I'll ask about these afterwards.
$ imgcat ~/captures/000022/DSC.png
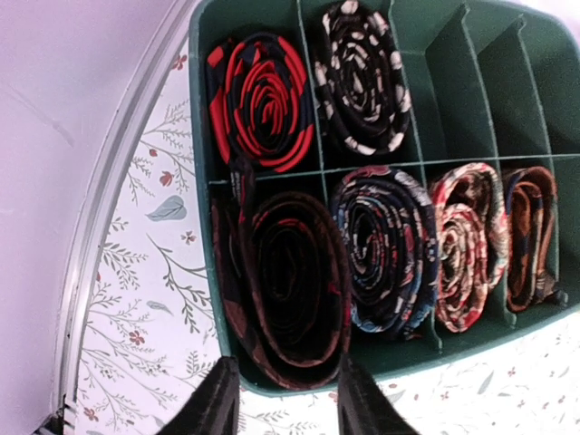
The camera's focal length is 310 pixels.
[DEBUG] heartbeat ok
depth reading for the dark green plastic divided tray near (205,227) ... 15 centimeters
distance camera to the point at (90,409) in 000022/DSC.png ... 23 centimeters
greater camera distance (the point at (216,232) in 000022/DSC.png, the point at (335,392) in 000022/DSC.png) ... the point at (335,392) in 000022/DSC.png
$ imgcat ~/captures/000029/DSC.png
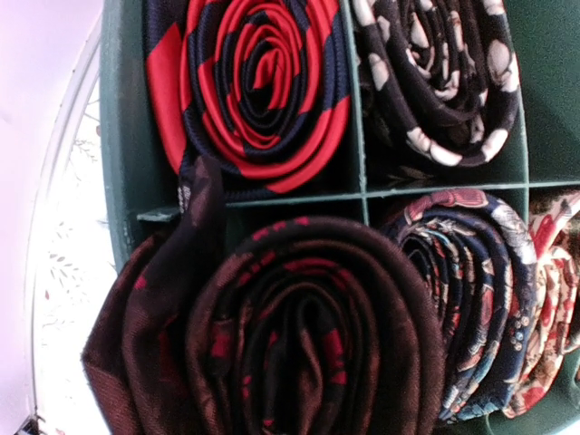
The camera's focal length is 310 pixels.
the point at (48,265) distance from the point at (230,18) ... 18 centimeters
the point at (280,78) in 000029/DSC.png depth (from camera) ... 10 centimeters
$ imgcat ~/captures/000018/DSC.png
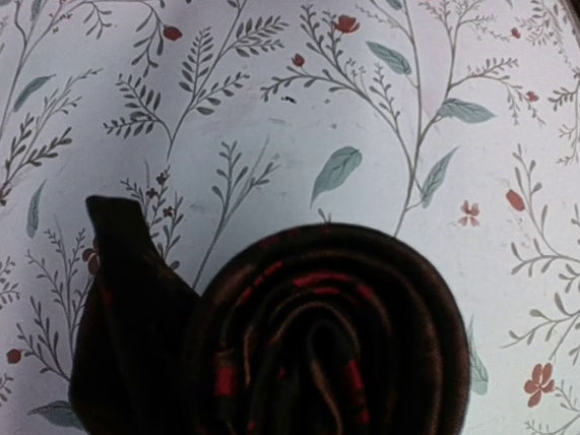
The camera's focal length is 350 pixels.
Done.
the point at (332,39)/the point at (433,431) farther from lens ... the point at (332,39)
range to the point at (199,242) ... 12 centimeters
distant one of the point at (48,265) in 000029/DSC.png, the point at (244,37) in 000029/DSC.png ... the point at (48,265) in 000029/DSC.png
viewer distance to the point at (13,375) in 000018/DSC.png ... 10 centimeters
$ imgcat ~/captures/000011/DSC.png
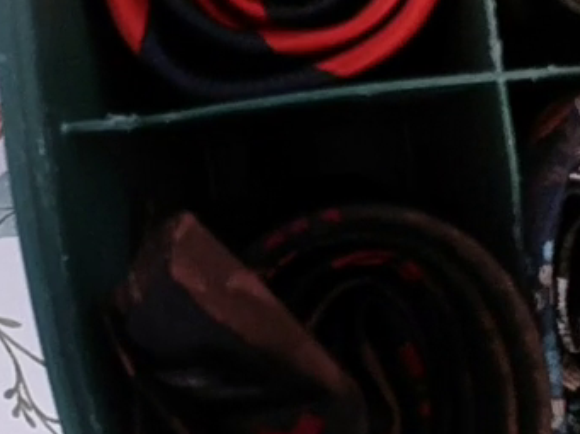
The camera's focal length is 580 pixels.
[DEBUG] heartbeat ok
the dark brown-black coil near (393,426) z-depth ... 9 centimeters
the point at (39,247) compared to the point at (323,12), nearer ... the point at (39,247)
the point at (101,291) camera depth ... 7 centimeters
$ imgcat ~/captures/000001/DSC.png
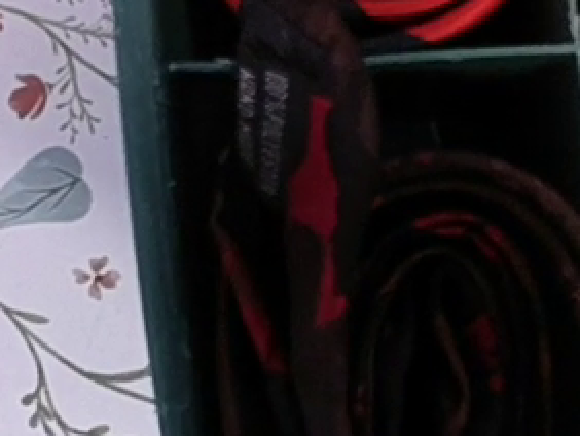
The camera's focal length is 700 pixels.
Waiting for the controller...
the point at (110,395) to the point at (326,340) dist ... 11 centimeters
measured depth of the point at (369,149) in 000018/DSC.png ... 13 centimeters
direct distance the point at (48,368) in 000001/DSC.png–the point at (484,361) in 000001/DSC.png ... 11 centimeters
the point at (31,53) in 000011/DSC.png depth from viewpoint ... 6 centimeters
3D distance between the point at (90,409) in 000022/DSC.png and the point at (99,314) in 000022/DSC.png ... 12 centimeters
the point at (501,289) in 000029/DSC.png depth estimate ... 9 centimeters
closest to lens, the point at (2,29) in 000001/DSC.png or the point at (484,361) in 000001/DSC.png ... the point at (484,361) in 000001/DSC.png
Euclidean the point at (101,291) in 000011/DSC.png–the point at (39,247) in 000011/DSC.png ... 1 centimeter
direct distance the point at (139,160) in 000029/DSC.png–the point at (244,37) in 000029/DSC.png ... 6 centimeters
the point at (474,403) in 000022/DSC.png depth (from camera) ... 24 centimeters
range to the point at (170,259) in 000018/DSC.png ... 12 centimeters
